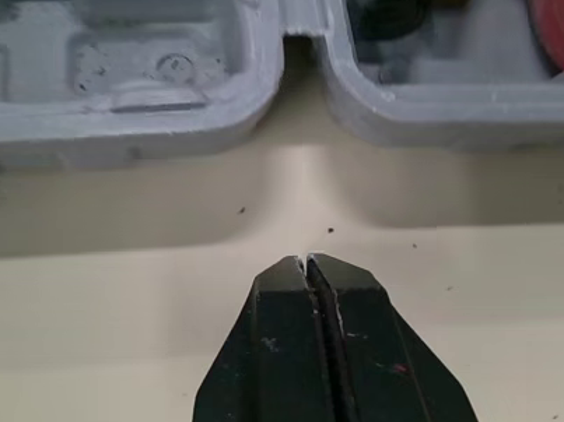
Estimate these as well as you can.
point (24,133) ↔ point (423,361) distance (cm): 7.4
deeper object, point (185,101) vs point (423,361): point (185,101)
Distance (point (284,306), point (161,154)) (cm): 4.8
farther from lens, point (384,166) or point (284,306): point (384,166)
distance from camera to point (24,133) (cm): 9.3
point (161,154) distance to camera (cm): 10.8
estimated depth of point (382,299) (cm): 7.6
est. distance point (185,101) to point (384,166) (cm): 4.6
